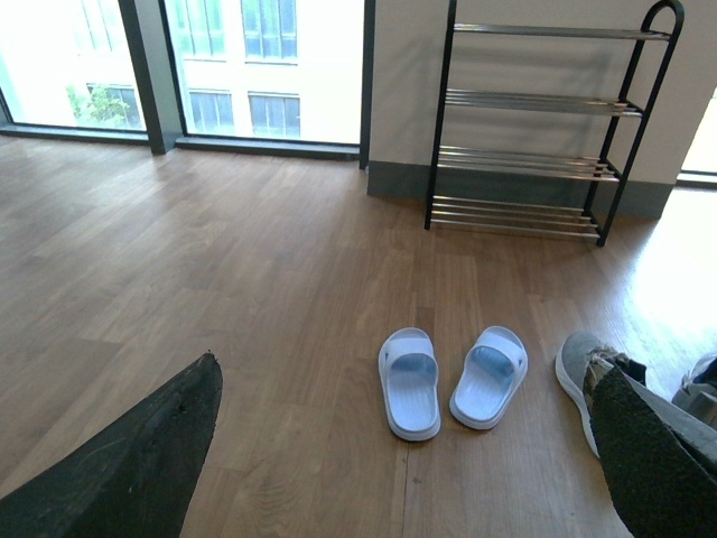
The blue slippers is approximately 3.8 inches in width.
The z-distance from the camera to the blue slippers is 30.3 inches.
